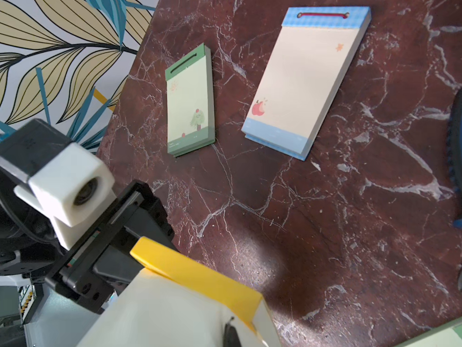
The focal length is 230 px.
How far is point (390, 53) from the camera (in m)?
0.230
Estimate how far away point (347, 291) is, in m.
0.232
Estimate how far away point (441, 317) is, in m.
0.191
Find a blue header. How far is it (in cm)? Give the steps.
Position in the image: (297, 19)
Edge pixels: (284, 17), (368, 17)
Size in the image = 368 - 284 = 84 px
Physical size: about 9.4 cm
Depth = focal length * physical size / size in the image = 230 * 9.4 / 84 = 25.7 cm
